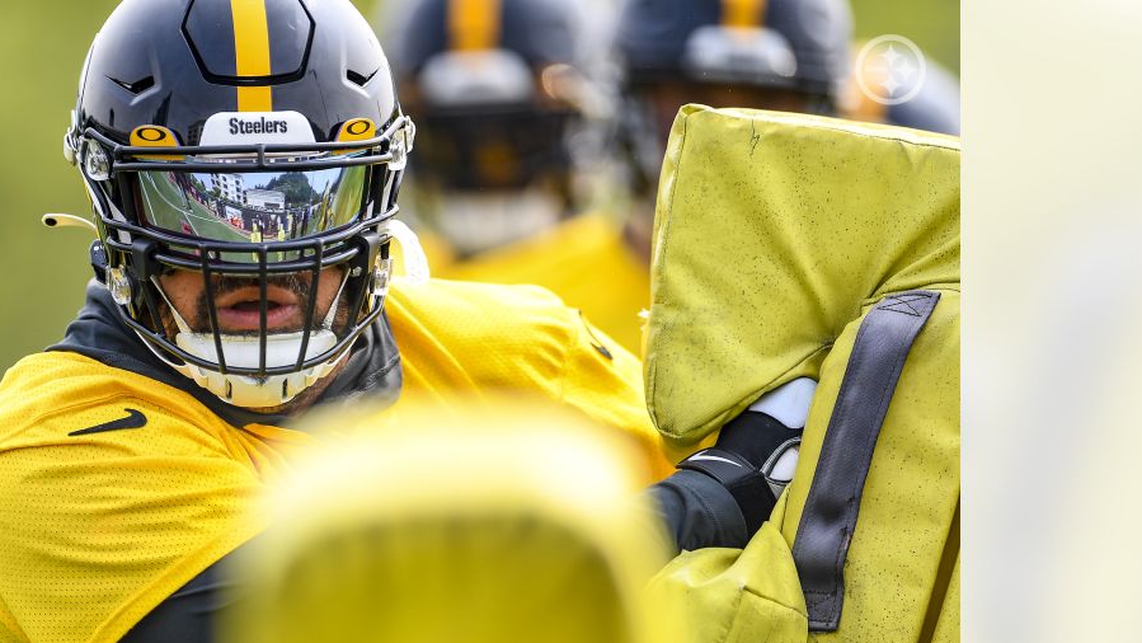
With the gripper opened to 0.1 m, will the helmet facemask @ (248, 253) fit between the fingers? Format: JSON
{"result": false}
